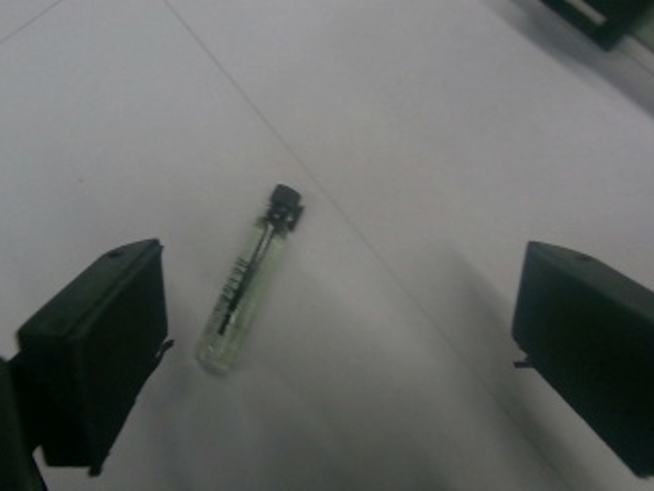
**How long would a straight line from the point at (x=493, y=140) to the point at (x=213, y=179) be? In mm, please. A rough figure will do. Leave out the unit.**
82

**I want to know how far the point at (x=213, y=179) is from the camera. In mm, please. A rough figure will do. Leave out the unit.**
133

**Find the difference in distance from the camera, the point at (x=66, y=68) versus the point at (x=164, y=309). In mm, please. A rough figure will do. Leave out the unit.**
55

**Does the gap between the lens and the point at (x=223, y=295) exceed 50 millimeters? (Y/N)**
Y

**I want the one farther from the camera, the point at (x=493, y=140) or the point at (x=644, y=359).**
point at (x=493, y=140)

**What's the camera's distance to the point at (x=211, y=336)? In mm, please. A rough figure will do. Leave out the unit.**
113

